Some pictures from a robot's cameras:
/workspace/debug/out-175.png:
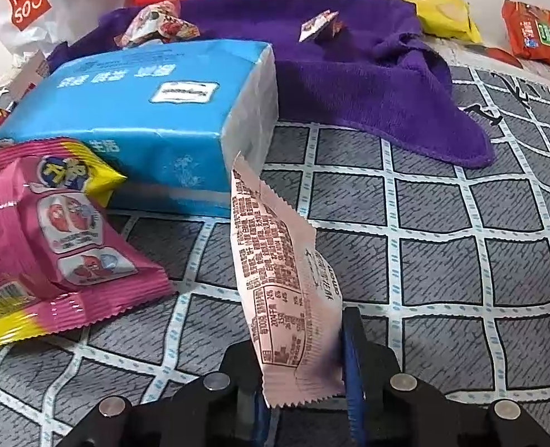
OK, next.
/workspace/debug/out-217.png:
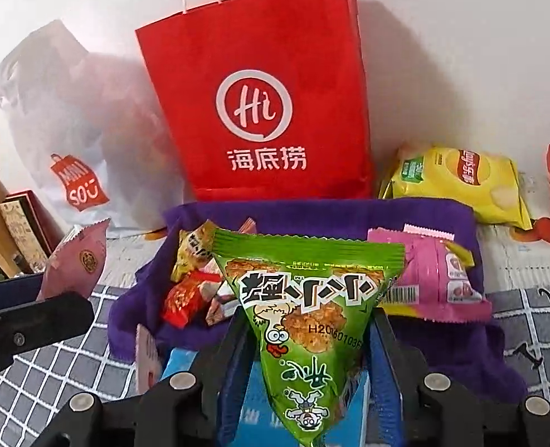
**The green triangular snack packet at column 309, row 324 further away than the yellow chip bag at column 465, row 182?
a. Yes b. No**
b

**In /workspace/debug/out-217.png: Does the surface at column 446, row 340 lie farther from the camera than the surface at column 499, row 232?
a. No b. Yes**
a

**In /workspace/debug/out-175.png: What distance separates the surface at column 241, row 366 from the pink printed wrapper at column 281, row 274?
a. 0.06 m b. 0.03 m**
b

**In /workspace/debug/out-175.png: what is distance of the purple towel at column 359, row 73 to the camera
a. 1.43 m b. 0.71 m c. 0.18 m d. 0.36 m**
c

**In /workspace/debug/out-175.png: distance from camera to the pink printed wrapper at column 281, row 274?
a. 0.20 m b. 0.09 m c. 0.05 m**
b

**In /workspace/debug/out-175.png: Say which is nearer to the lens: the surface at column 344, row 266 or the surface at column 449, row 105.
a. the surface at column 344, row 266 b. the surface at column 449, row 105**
a

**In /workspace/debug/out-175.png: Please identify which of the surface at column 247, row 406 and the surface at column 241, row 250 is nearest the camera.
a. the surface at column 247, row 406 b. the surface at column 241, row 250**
a

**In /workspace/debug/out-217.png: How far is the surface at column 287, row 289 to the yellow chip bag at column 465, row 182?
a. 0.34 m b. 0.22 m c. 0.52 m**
a

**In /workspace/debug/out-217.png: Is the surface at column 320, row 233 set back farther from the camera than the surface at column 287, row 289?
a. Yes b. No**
a

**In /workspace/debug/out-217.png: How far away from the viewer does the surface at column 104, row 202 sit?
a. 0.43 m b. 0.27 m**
a

